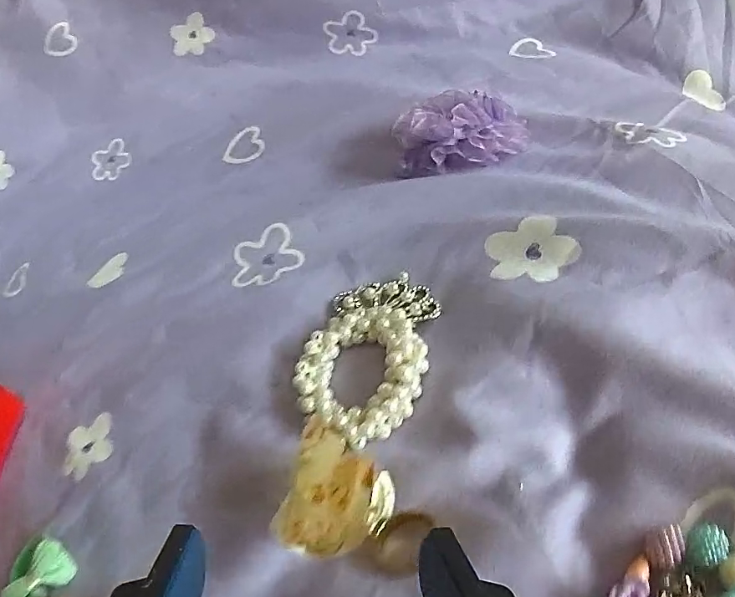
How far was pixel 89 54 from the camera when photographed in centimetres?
41.5

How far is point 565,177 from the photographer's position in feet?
0.85

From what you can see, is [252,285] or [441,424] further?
[252,285]

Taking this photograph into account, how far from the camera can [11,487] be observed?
24.7cm

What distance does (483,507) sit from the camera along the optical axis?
15.2cm

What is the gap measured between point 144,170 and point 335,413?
1.102 ft

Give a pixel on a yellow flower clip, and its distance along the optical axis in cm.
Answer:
[330,508], 15.3 cm

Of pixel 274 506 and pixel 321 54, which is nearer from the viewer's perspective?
pixel 274 506

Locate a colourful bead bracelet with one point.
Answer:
(681, 592)

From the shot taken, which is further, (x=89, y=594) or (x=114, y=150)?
(x=114, y=150)

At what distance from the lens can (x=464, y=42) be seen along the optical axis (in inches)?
15.41

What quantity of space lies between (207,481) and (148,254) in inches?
7.90

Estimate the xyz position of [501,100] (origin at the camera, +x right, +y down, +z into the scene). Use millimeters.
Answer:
(79, -117, 279)

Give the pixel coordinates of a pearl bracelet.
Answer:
[368, 366]

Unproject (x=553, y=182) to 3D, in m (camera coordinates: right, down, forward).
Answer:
(0.097, -0.064, 0.255)

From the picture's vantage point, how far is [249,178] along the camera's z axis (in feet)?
1.19

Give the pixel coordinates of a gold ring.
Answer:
[401,542]

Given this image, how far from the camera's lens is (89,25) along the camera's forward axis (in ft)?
1.33

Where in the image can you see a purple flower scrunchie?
[456,132]

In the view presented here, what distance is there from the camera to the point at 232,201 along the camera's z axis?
347 millimetres

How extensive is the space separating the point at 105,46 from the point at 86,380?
0.34 metres

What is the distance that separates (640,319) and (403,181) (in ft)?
0.52
